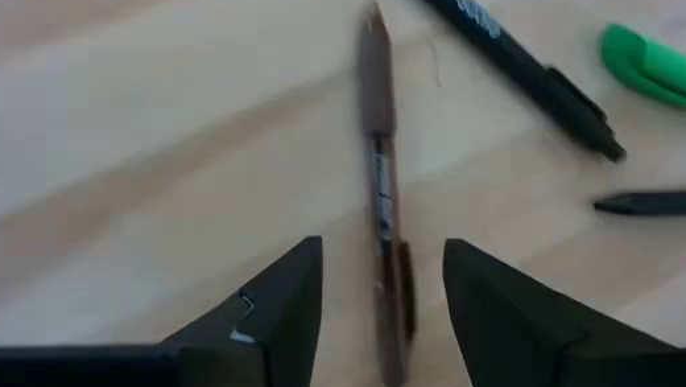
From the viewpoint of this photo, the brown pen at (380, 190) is 145 mm away.
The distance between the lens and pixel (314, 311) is 91 mm.
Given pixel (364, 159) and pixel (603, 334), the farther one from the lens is pixel (364, 159).
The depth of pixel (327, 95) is 144 mm.
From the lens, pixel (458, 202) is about 152 mm away.
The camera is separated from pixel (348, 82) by 144 mm.
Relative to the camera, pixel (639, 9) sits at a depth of 154 mm.
